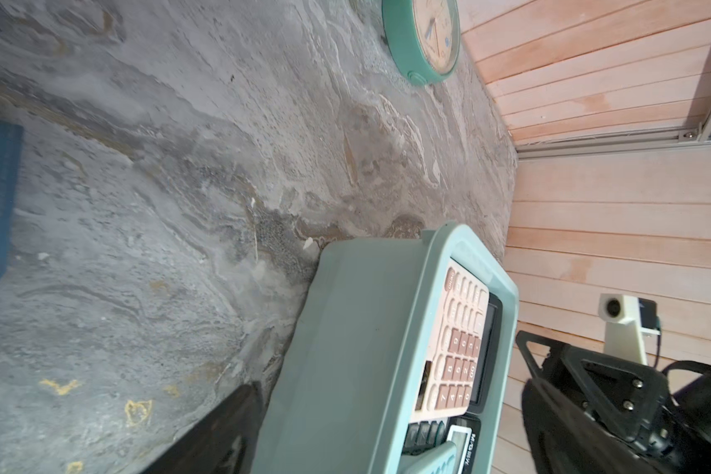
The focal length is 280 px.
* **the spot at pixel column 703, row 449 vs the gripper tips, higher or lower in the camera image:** lower
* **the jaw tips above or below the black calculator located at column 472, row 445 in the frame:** above
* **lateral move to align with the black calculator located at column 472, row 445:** 0.083 m right
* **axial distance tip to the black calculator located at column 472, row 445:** 0.102 m
